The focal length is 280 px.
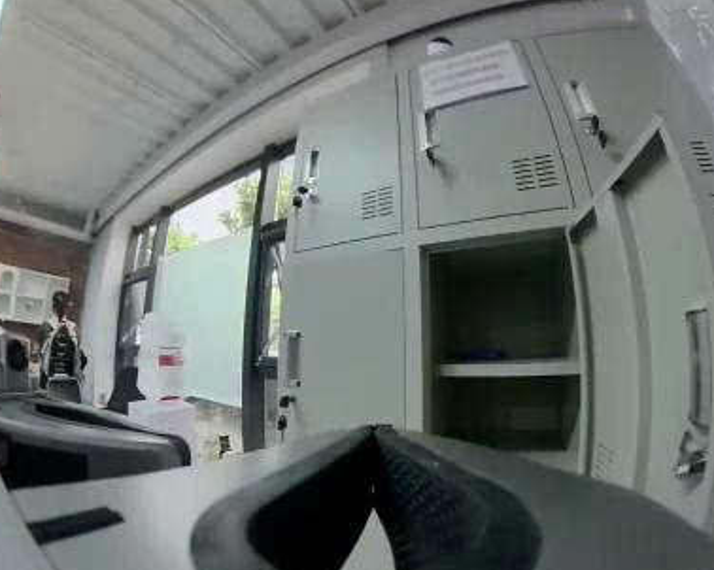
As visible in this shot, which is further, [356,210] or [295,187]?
[295,187]

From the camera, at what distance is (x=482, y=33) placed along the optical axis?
0.997m

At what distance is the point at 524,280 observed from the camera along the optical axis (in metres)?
0.707

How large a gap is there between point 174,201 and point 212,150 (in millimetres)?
1074

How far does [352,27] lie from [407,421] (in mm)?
1803

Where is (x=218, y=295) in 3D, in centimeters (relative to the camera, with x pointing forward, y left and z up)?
(199.6, 101.6, -7.6)

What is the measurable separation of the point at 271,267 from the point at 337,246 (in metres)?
1.330

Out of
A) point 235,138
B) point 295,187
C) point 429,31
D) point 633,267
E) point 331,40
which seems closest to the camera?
point 633,267

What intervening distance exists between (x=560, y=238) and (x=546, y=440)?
19.25 inches

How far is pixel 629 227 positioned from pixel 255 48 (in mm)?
2076

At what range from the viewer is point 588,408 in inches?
11.95

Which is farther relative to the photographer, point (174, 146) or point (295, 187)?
point (174, 146)

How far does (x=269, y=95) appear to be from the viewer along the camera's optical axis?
1596 mm

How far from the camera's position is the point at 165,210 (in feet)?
9.100

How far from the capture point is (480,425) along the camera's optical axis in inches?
27.78

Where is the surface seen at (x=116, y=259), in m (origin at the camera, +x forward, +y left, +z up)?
(3.006, 3.002, 0.314)

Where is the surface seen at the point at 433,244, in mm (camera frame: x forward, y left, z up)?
(475, -131, 70)

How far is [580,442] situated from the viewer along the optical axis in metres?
0.301

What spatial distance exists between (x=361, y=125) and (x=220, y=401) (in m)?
1.940

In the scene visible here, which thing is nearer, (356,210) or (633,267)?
(633,267)

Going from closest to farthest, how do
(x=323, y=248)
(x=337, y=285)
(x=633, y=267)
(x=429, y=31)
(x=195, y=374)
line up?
(x=633, y=267) → (x=337, y=285) → (x=323, y=248) → (x=429, y=31) → (x=195, y=374)

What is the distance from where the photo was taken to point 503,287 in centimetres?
73.3

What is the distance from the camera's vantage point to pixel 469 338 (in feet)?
2.495
